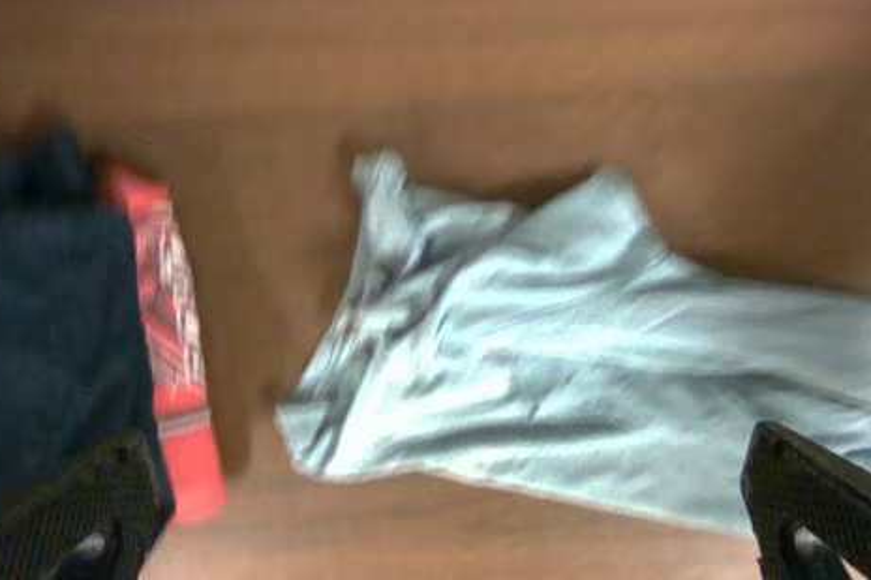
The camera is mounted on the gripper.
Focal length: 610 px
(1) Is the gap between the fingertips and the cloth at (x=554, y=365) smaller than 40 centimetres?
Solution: yes
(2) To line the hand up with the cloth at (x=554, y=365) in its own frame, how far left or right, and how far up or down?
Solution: right 6.0 centimetres / down 15.1 centimetres
